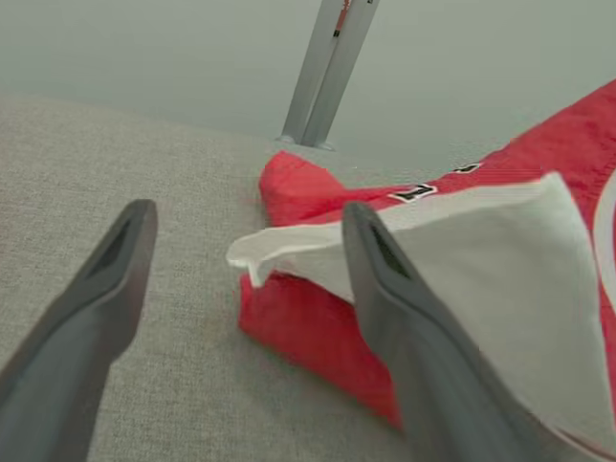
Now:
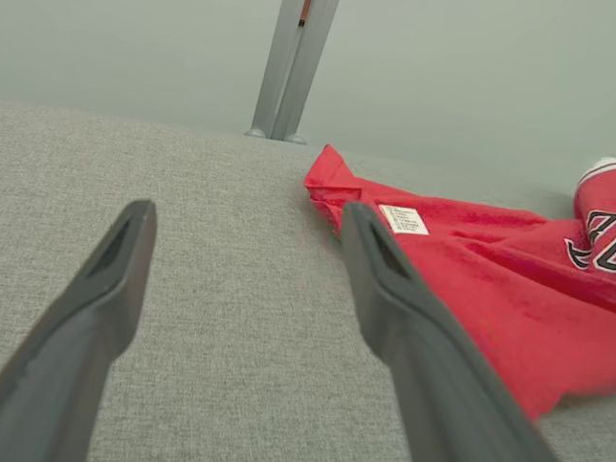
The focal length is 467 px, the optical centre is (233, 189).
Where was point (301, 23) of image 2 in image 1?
[336, 33]
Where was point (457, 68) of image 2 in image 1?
[491, 82]
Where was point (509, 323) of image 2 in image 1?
hidden
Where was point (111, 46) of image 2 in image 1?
[149, 49]
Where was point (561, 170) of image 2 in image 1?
hidden
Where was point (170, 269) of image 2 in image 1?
[215, 266]
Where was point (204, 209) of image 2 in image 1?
[245, 210]
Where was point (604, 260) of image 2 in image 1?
moved
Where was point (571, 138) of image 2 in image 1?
hidden
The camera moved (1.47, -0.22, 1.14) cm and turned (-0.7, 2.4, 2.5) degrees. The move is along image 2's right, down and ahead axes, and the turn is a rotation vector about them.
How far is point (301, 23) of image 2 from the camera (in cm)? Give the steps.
In image 1: (336, 33)
Lens distortion: small
With the camera's turn undone = (336, 33) rotated by (0.7, -2.4, -2.5) degrees = (309, 24)
Shift in x = 309 - 301 = 8 px, too small to triangulate
Depth ≈ 68.1 cm
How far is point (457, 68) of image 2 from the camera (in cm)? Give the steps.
In image 1: (491, 82)
Lens distortion: small
With the camera's turn undone = (491, 82) rotated by (0.7, -2.4, -2.5) degrees = (462, 68)
Shift in x = 462 - 457 = 5 px, too small to triangulate
Depth ≈ 73.4 cm
